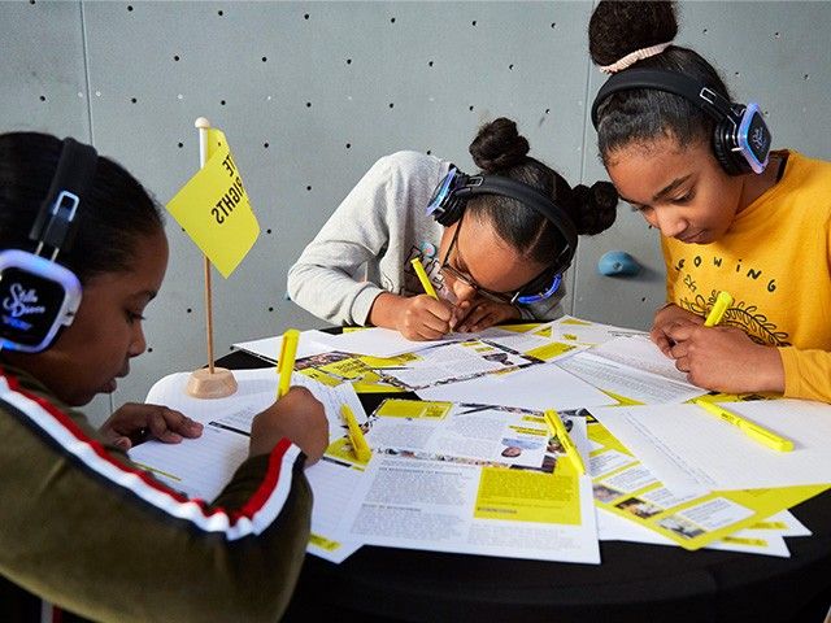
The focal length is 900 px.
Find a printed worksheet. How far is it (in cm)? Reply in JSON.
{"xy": [473, 483], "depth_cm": 77.5}
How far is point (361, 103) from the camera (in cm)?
154.4
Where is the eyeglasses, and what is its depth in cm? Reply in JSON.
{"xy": [520, 295], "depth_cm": 119.3}
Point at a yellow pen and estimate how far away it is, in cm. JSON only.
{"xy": [748, 427], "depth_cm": 86.8}
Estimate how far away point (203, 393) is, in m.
0.934
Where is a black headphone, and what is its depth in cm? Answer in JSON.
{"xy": [729, 116], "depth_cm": 97.7}
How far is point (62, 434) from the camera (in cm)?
66.7
